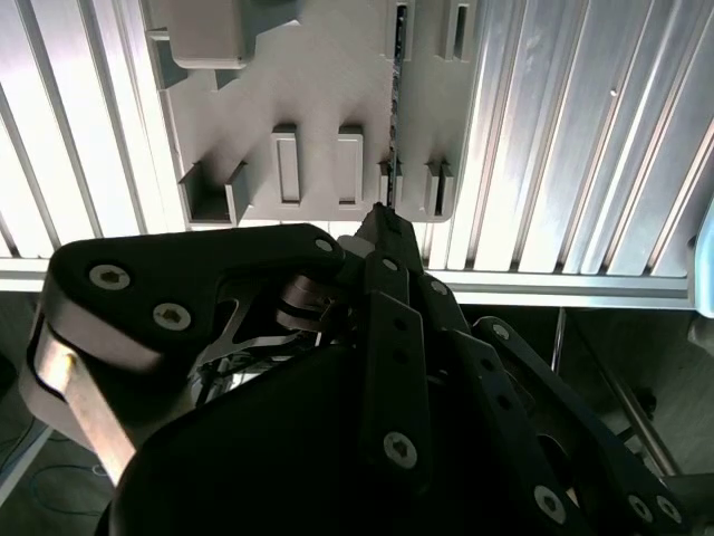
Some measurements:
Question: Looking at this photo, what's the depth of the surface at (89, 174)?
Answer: ~343 mm

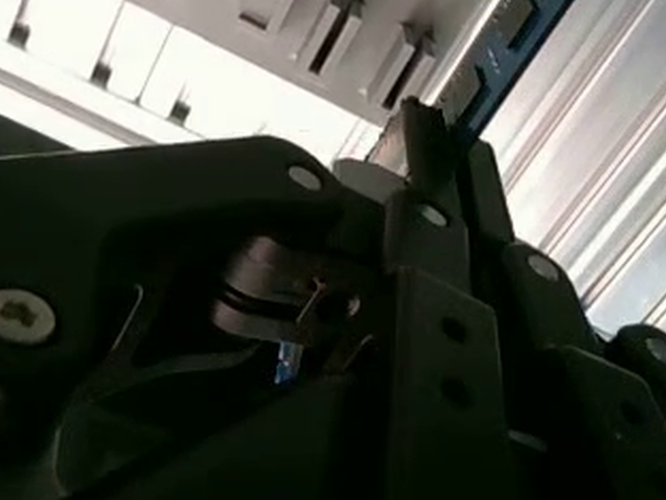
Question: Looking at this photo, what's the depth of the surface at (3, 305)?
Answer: ~76 mm

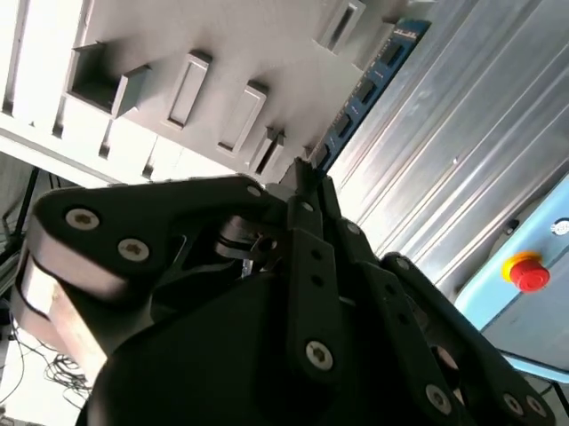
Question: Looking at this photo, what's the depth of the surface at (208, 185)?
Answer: ~108 mm

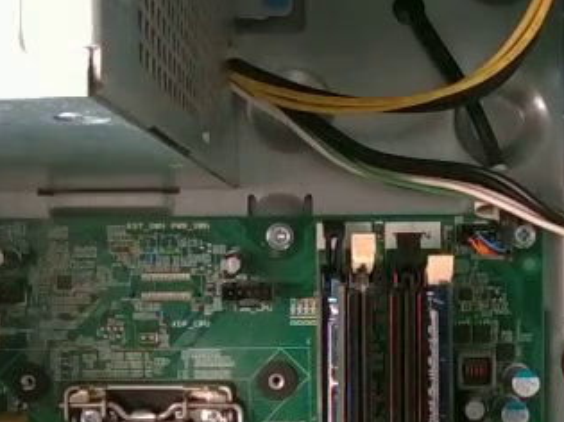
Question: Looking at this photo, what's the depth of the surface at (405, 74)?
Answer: ~222 mm

